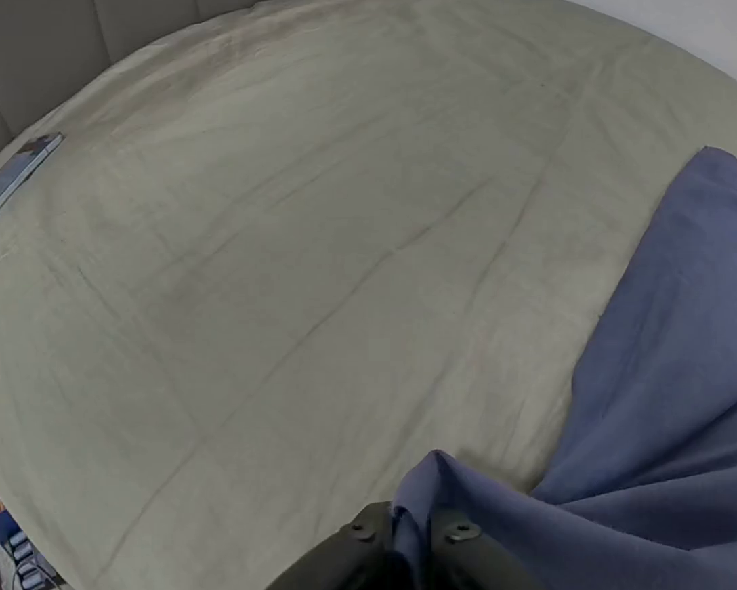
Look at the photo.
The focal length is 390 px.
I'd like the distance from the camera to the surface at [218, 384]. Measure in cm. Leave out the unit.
13.7
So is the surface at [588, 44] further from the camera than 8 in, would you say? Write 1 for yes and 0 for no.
1
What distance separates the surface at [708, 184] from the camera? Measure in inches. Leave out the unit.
8.5
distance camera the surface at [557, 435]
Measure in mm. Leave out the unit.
122
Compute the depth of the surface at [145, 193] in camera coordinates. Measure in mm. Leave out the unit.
213
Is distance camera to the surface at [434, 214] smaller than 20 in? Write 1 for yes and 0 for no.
1
